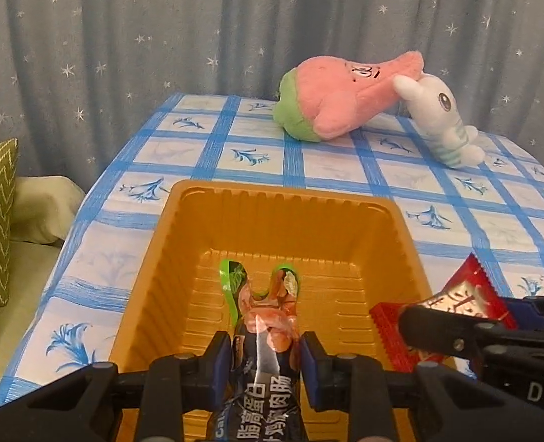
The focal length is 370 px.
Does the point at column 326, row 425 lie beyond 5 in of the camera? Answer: yep
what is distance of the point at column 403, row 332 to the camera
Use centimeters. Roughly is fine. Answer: about 17 cm
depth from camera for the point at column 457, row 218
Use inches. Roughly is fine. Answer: about 18 in
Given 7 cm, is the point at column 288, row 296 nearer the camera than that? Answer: nope
